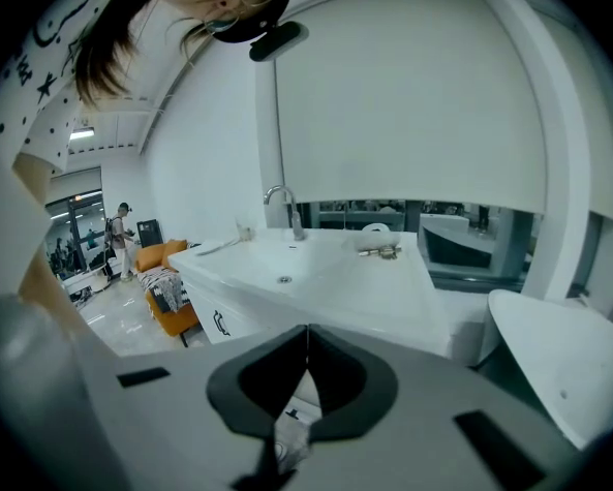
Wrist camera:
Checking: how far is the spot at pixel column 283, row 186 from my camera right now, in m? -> about 0.650 m
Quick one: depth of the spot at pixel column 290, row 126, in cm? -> about 82.9 cm
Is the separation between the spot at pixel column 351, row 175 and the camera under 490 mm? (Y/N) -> N
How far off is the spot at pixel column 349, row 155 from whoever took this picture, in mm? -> about 735 mm
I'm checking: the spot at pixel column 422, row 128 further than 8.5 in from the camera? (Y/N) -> Y
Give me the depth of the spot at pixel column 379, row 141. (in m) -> about 0.642 m
